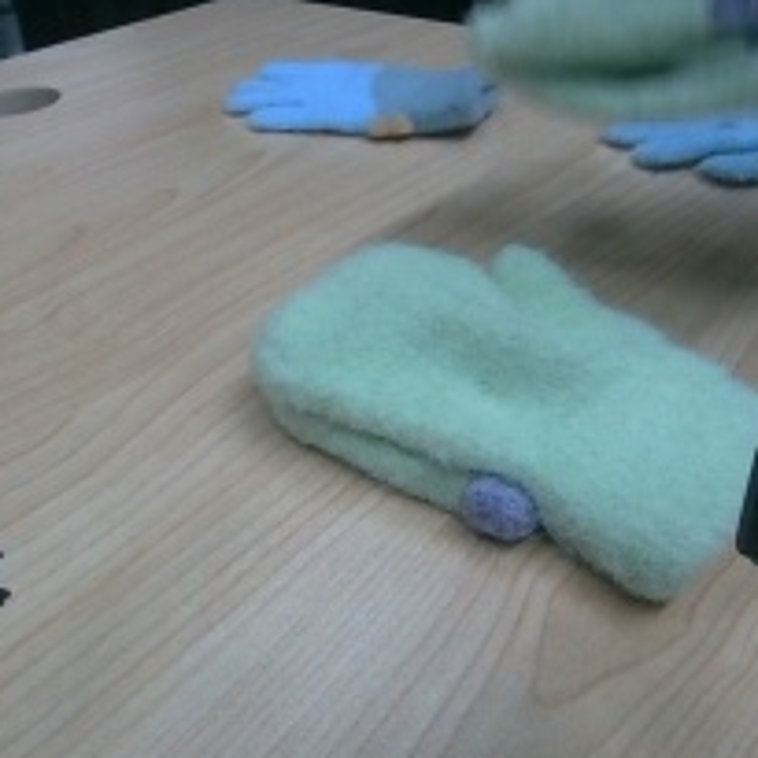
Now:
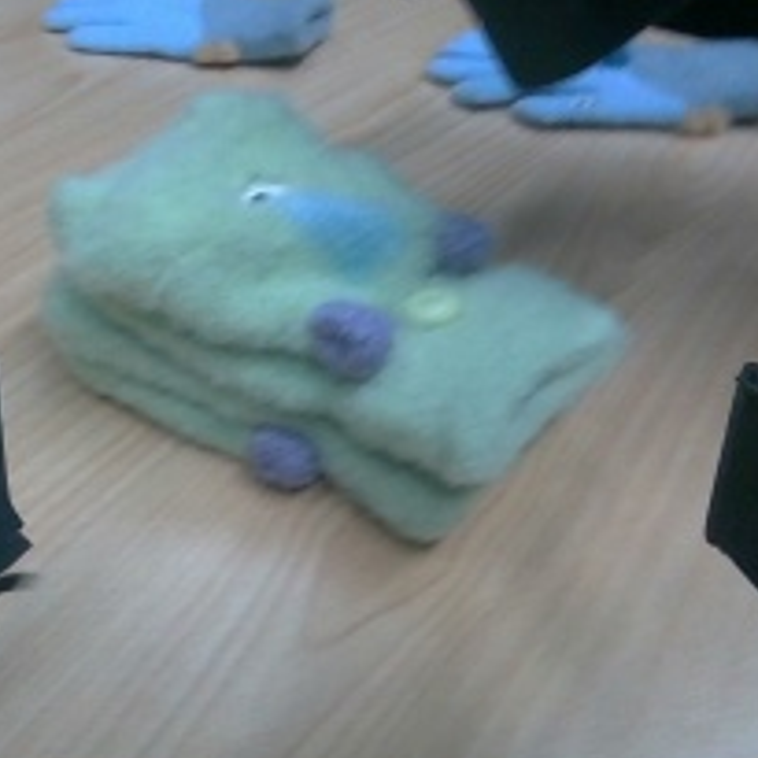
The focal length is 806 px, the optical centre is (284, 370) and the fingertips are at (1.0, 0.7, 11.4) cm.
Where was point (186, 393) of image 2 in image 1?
[398, 443]
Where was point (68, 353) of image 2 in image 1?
[277, 403]
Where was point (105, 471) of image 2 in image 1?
[316, 518]
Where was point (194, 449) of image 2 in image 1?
[403, 499]
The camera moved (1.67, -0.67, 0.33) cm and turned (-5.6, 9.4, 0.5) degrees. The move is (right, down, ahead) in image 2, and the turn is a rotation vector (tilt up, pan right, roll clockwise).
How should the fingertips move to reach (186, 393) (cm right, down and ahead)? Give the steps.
Match in image 1: (398, 443)
Lens distortion: small
Without the rotation = (398, 443) rotated by (5.6, -9.4, -0.5) degrees = (265, 363)
Shift in x = 265 - 186 = 79 px
Pixels from centre = 265 - 284 = -19 px
Depth = (focal length * move right - pixels from centre * move ahead) / shift = (806 * 1.67 - (-19) * 0.33) / 79 = (1346.02 - (-6.27)) / 79 = 1352.29 / 79 = 17.1 cm
Right of the camera = (x - centre x) * depth / focal length = (186 - 284) * 17.1 / 806 = -2.1 cm
Down from the camera = (y - centre y) * depth / focal length = (393 - 370) * 17.1 / 806 = 0.5 cm
From the fingertips = (right, down, depth) - fingertips = (-2.1, 0.5, 17.1) - (1.0, 0.7, 11.4) = (-3.1, -0.2, 5.7) cm
Between the fingers? no
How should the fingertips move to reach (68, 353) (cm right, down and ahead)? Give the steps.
Match in image 1: (277, 403)
Lens distortion: small
Without the rotation = (277, 403) rotated by (5.6, -9.4, -0.5) degrees = (143, 325)
Shift in x = 143 - 68 = 75 px
Pixels from centre = 143 - 284 = -141 px
Depth = (focal length * move right - pixels from centre * move ahead) / shift = (806 * 1.67 - (-141) * 0.33) / 75 = (1346.02 - (-46.53)) / 75 = 1392.55 / 75 = 18.6 cm
Right of the camera = (x - centre x) * depth / focal length = (68 - 284) * 18.6 / 806 = -5.0 cm
Down from the camera = (y - centre y) * depth / focal length = (353 - 370) * 18.6 / 806 = -0.4 cm
From the fingertips = (right, down, depth) - fingertips = (-5.0, -0.4, 18.6) - (1.0, 0.7, 11.4) = (-6.0, -1.1, 7.2) cm
Between the fingers? no
